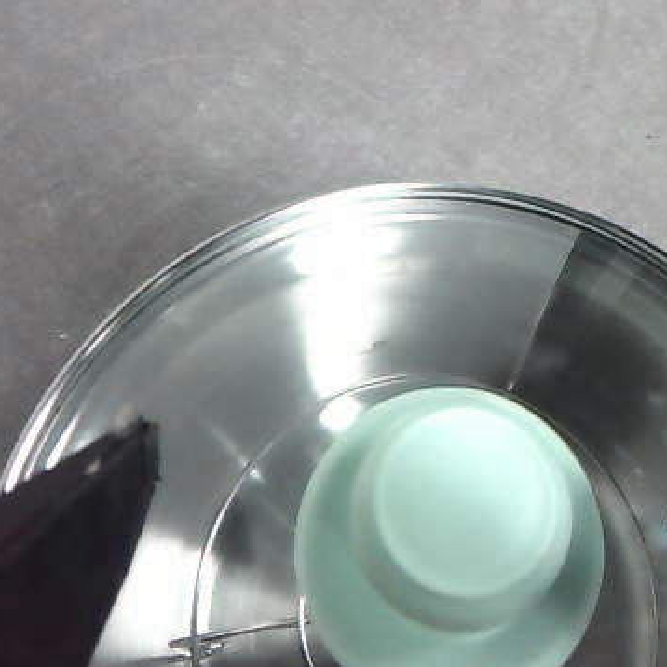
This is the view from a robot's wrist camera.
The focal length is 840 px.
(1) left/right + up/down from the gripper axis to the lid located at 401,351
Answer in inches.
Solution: Left by 0.5 in, down by 1.1 in
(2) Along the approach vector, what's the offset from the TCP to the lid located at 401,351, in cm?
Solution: 8.1 cm
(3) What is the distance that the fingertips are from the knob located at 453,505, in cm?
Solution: 1.1 cm
